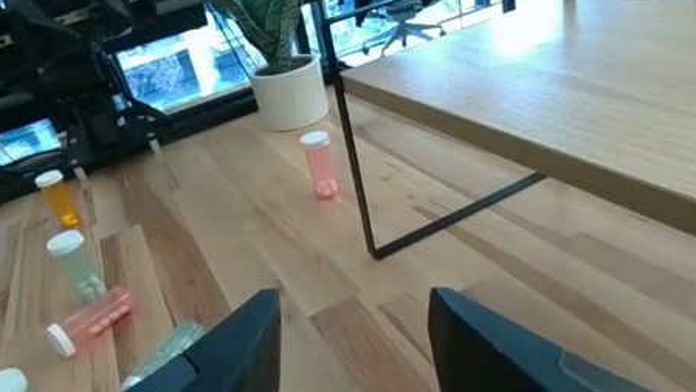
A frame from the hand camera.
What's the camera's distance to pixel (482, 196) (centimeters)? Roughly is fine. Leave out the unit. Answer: 44
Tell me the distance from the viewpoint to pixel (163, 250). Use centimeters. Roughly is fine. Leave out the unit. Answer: 46
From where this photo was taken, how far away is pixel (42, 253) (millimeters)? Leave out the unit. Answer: 500
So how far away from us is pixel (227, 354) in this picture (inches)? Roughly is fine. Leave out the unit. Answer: 3
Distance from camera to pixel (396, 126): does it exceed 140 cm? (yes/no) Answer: no
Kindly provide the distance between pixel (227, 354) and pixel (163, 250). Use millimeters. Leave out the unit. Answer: 421
